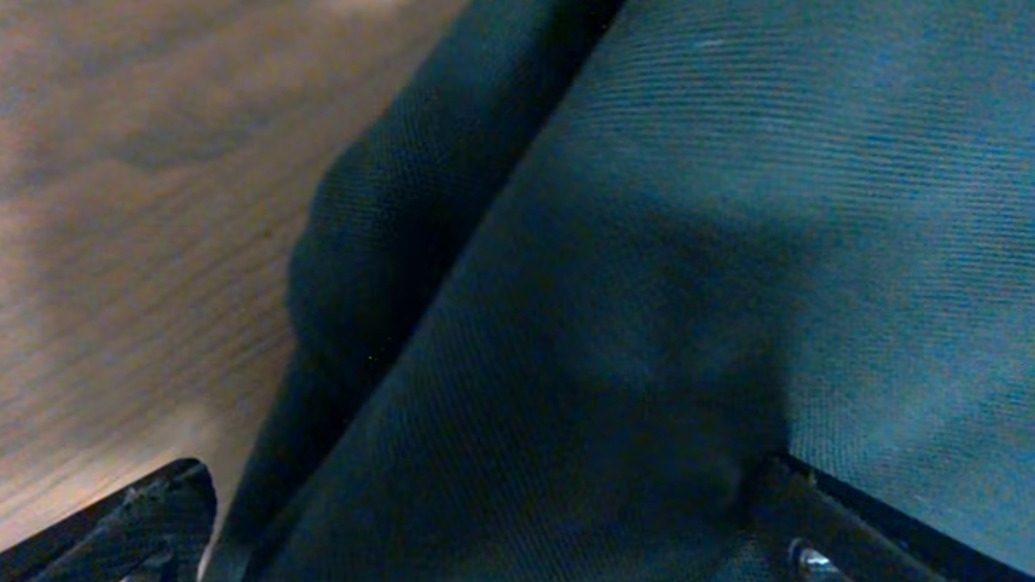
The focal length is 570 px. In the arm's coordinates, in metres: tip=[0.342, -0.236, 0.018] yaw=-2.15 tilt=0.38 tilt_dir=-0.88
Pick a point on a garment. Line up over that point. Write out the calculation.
Garment: pixel (663, 260)
Going straight down, the gripper lands at: (478, 487)
Offset right in the image ≈ 0.028 m
Offset up in the image ≈ 0.038 m
Image right, in the arm's axes = (cos(yaw), sin(yaw)) = (cos(-2.15), sin(-2.15)) = (-0.547, -0.837)
Image up, in the arm's axes = (-sin(yaw), cos(yaw)) = (0.837, -0.547)
Move = offset right × image right + offset up × image up = 0.028 × (-0.547, -0.837) + 0.038 × (0.837, -0.547) = (0.016, -0.044) m
Target = tip + move = (0.342, -0.236) + (0.016, -0.044) = (0.358, -0.280) m
Length of the move = √(0.016² + (-0.044)²) = 0.047 m
Lined up already (within 0.02 m)? 0.047 ≥ 0.02, so no
